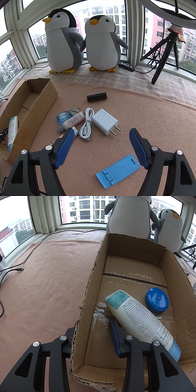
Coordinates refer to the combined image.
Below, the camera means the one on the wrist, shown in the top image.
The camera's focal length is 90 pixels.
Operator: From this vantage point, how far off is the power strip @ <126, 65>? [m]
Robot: 0.339 m
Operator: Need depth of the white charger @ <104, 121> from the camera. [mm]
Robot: 181 mm
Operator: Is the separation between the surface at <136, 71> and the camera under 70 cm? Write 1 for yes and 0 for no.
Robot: 1
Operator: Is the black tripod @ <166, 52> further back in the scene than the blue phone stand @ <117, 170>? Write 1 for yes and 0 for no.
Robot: 1
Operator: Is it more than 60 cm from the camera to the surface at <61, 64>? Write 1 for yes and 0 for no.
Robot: 0
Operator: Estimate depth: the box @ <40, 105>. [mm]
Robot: 208 mm
